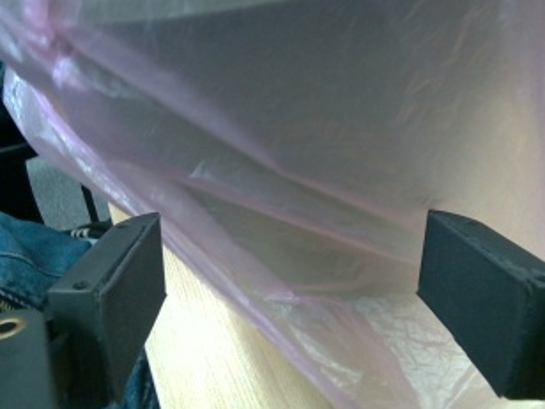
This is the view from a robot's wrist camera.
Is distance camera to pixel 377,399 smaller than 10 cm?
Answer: No.
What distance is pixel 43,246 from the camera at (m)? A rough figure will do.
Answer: 0.29 m.
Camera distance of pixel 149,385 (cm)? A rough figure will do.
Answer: 24 cm.
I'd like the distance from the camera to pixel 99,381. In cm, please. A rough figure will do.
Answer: 6 cm.
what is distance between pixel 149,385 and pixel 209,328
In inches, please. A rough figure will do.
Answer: 2 in.
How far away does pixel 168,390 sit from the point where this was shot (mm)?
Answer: 214 mm.
